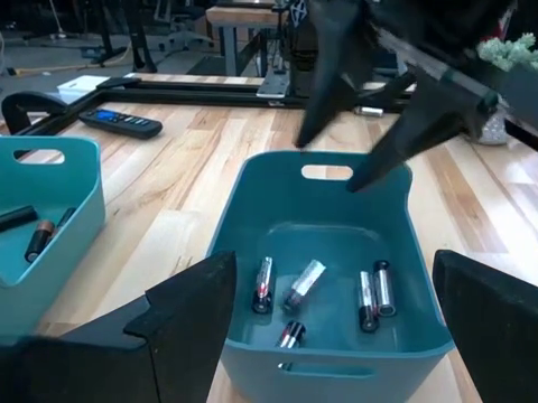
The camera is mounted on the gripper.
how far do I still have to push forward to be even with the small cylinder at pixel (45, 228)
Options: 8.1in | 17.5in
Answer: 8.1in
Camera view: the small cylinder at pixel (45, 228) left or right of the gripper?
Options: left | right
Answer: left
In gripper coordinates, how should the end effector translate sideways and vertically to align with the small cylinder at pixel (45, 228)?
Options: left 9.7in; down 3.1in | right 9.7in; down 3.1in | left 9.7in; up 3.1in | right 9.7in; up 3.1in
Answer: left 9.7in; down 3.1in
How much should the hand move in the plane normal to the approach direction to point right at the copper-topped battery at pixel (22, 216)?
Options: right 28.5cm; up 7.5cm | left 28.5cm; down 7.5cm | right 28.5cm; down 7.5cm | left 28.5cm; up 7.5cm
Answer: left 28.5cm; down 7.5cm
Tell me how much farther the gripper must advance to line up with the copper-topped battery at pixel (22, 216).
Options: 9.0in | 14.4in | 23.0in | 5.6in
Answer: 9.0in
